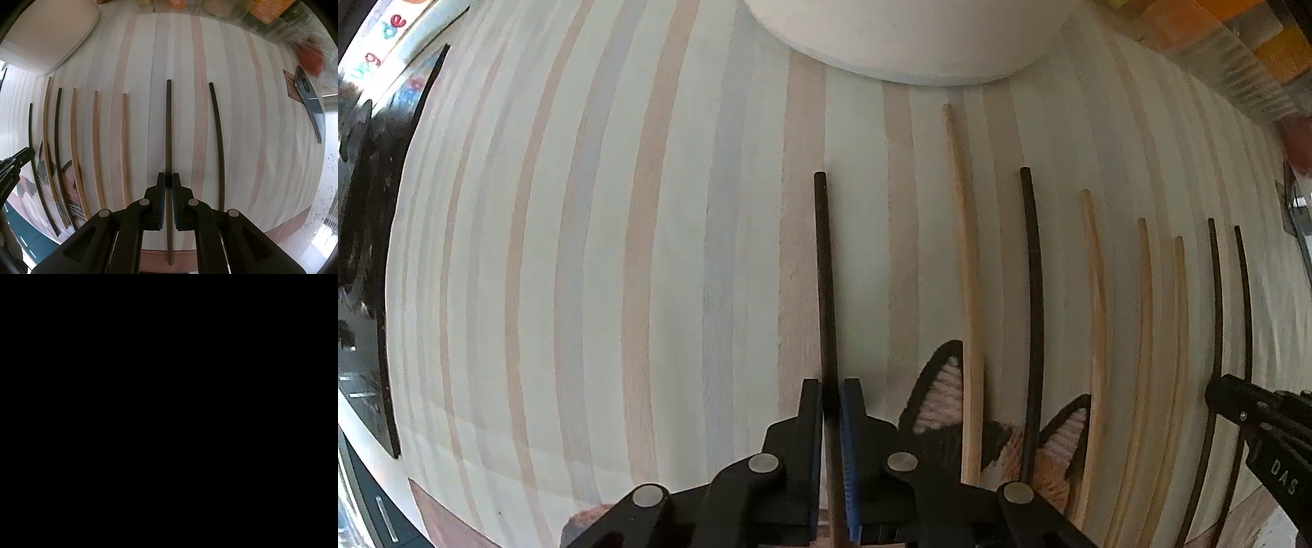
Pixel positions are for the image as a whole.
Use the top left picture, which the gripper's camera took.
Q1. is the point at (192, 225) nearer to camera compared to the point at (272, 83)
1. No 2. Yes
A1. 2

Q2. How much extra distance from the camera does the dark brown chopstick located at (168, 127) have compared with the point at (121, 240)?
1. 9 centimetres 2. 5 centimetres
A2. 1

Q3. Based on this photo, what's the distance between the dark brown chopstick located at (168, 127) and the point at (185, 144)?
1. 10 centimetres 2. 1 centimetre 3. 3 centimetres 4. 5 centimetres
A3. 3

